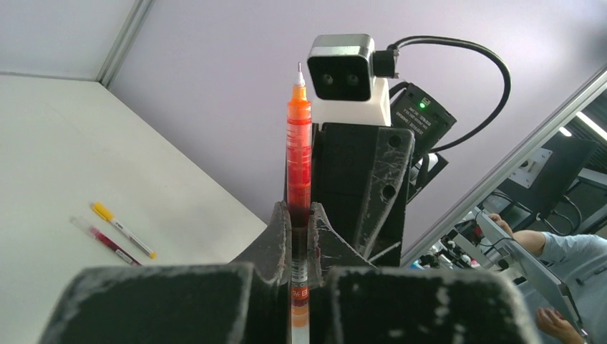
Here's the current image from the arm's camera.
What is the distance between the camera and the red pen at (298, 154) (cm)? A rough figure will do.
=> About 12 cm
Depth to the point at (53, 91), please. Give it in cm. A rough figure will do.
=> About 72 cm
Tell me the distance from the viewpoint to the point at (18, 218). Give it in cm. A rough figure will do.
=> About 44 cm
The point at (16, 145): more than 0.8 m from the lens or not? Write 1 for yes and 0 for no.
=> 0
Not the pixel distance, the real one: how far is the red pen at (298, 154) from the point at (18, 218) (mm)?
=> About 527 mm
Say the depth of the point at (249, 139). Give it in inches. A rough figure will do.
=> About 35 in
